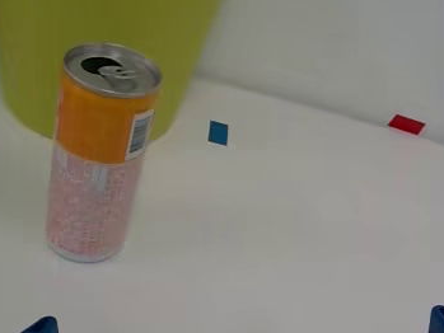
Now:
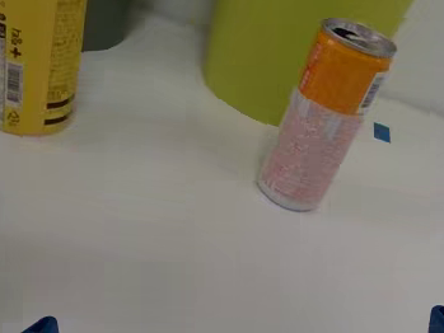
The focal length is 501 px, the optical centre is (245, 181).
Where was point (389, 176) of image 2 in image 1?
[219, 190]
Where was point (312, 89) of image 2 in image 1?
[66, 139]
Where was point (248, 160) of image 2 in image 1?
[41, 201]
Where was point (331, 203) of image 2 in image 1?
[139, 243]
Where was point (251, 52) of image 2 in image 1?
[36, 69]
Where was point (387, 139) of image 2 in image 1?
[223, 140]
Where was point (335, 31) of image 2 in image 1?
[83, 64]
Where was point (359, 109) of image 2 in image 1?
[127, 155]
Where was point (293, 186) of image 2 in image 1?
[76, 240]
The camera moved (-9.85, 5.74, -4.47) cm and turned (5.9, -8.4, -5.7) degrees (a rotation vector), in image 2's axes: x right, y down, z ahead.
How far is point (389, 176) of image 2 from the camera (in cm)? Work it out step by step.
In image 1: (219, 190)
Lens distortion: small
Corrected for the turn = (219, 190) rotated by (-5.9, 8.4, 5.7) degrees = (289, 243)
Disparity in x = 289 - 389 = -100 px
Pixels from centre = 289 - 245 = 44 px
Depth = (focal length * move right - pixels from centre * move ahead) / disparity = (501 * (-9.85) - 44 * (-4.47)) / (-100) = (-4934.85 - (-196.68)) / (-100) = -4738.17 / (-100) = 47.4 cm
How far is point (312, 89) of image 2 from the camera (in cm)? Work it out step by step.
In image 1: (66, 139)
Lens distortion: small
Corrected for the turn = (66, 139) rotated by (-5.9, 8.4, 5.7) degrees = (148, 178)
Disparity in x = 148 - 312 = -164 px
Pixels from centre = 148 - 245 = -97 px
Depth = (focal length * move right - pixels from centre * move ahead) / disparity = (501 * (-9.85) - (-97) * (-4.47)) / (-164) = (-4934.85 - 433.59) / (-164) = -5368.44 / (-164) = 32.7 cm
